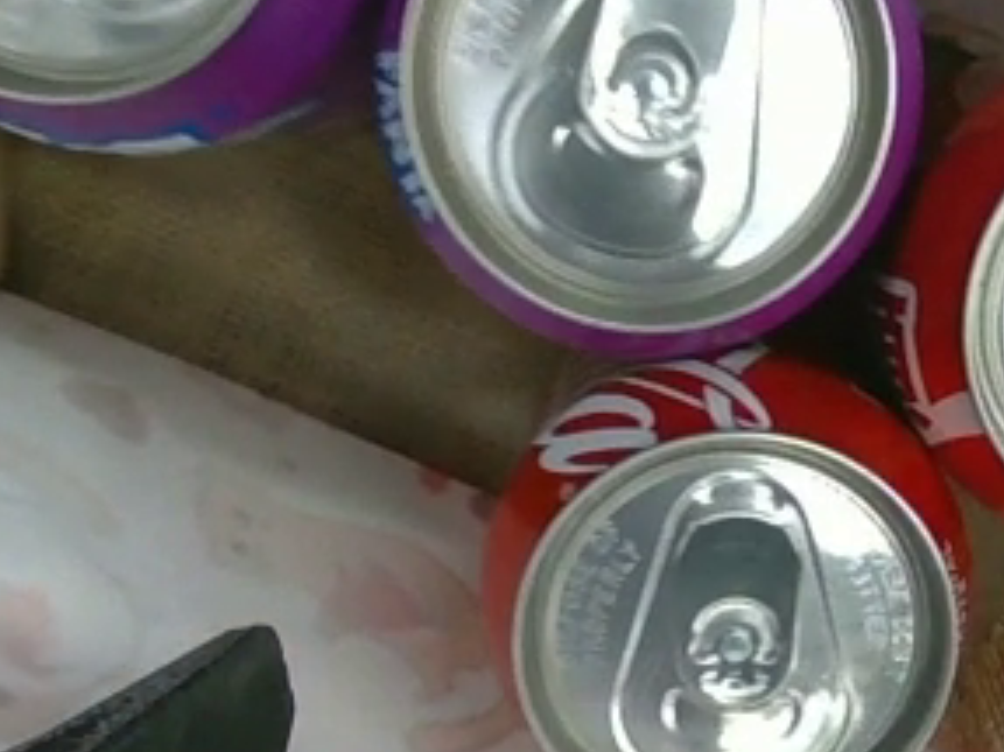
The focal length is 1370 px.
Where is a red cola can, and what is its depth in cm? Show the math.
Position in the image: (729, 540)
Endpoints: (511, 677), (958, 515)
Apparent size = √((958 - 511)² + (677 - 515)²) = 475 px
Real size ≈ 5.8 cm
Distance from the camera = focal length × real size / apparent size = 1370 × 5.8 / 475 = 16.7 cm
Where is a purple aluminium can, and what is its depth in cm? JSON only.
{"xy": [652, 50], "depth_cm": 15.0}
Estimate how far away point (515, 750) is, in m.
0.21
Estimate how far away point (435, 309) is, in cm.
26.5
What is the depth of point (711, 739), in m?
0.17
